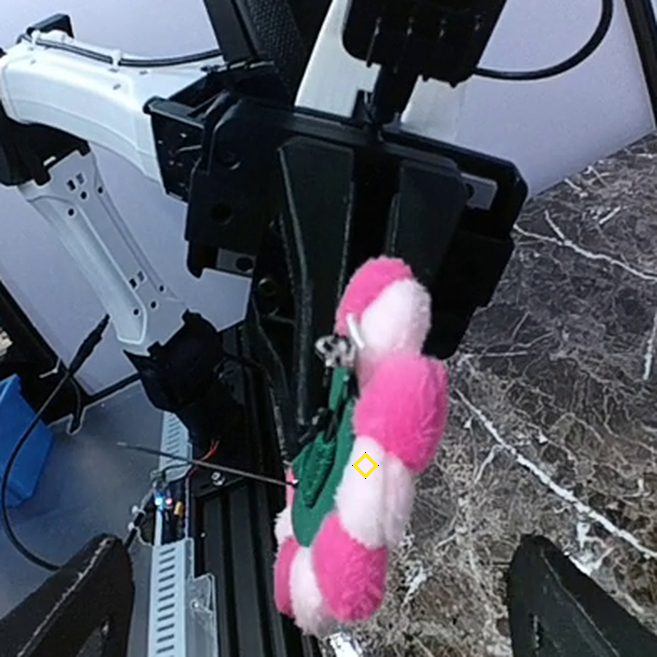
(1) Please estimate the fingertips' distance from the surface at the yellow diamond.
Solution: 2.8 cm
